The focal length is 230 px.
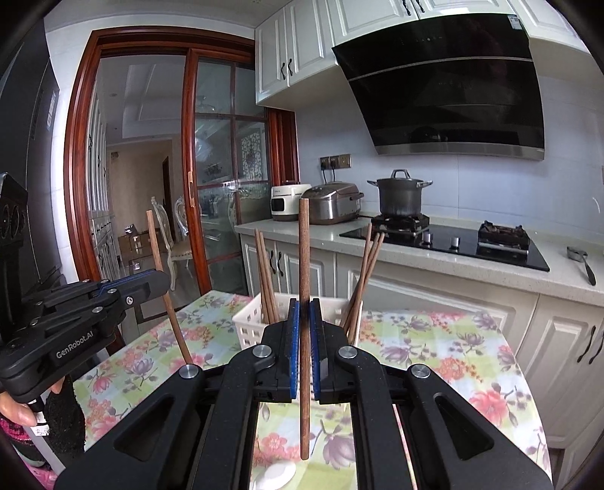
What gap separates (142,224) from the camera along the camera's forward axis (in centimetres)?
471.4

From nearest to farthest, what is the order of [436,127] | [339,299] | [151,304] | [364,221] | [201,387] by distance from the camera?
[201,387]
[339,299]
[436,127]
[364,221]
[151,304]

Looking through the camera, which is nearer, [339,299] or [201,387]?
[201,387]

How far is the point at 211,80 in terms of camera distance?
1241mm

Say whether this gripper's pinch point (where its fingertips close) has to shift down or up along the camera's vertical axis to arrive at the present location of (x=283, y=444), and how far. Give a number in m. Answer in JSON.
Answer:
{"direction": "down", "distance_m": 0.214}

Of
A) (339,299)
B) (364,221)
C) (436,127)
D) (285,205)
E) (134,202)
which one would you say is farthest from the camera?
(134,202)

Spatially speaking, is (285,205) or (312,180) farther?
(312,180)

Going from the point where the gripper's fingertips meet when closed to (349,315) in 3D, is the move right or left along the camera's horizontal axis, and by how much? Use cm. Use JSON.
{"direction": "right", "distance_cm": 5.8}

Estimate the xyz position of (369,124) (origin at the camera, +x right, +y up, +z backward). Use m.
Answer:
(0.338, 0.643, -1.049)

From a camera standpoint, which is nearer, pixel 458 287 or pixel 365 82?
pixel 458 287

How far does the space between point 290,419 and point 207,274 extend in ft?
4.39

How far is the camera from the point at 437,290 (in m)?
0.62

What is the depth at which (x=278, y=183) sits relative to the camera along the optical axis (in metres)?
1.75

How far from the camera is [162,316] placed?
1.87 metres

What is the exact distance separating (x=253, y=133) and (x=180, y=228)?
2.28 m

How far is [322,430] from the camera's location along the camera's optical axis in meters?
0.24

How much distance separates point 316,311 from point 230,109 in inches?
68.38

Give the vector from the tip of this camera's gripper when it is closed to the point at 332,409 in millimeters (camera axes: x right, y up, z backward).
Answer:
(39, -191, -144)

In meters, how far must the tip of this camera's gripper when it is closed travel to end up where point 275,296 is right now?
0.21

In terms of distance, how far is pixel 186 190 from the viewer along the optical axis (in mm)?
1291

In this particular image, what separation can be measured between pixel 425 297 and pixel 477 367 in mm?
379

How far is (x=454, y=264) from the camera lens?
54.6 cm

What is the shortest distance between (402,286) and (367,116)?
85.1 cm

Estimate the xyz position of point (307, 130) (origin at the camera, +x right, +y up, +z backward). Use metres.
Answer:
(0.027, 0.889, -1.588)

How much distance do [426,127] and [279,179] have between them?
1162mm

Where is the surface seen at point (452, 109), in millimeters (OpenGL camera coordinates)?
(640, 602, -715)

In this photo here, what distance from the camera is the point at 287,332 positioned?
0.09m
